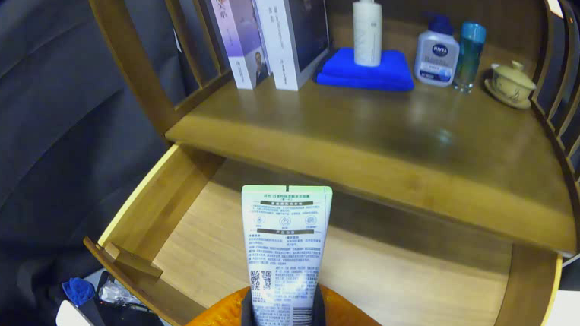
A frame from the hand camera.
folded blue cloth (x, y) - (x=365, y=70)
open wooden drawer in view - True
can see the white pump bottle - True
